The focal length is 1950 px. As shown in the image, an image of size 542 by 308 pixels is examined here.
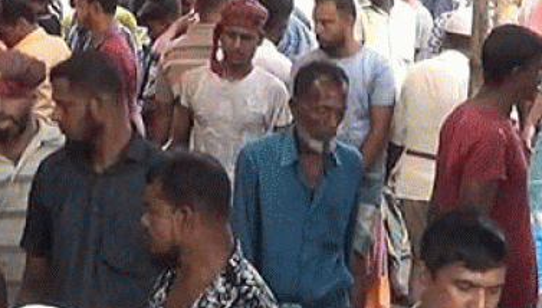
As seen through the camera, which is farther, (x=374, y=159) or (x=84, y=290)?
(x=374, y=159)

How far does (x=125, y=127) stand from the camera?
20.2ft

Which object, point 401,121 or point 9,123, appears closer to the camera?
point 9,123

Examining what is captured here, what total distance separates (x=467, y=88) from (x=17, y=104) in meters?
2.65

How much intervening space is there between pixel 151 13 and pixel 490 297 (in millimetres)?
7056

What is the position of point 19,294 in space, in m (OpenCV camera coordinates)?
(-0.82, 0.46, 6.35)

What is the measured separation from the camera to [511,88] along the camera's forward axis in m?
6.95

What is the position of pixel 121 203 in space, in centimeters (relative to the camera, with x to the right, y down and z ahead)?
(-46, 15, 603)

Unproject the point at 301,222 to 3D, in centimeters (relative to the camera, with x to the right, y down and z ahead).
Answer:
(10, 24, 678)

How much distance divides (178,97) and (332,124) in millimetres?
2134

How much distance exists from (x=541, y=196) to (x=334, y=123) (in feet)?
11.1

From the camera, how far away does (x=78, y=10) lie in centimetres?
1017

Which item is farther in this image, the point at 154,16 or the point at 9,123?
the point at 154,16

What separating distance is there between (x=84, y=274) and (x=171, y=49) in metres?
3.46

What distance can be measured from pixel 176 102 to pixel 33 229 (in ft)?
9.28

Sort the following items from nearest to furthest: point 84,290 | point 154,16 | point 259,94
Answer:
point 84,290, point 259,94, point 154,16

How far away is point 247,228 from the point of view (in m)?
6.91

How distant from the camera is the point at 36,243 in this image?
20.4 ft

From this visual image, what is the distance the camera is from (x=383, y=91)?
29.4 feet

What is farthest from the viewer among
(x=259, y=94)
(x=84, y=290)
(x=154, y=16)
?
(x=154, y=16)

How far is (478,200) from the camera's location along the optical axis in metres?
6.89

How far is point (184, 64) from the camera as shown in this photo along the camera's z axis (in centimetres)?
925

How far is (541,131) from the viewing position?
34.4 feet
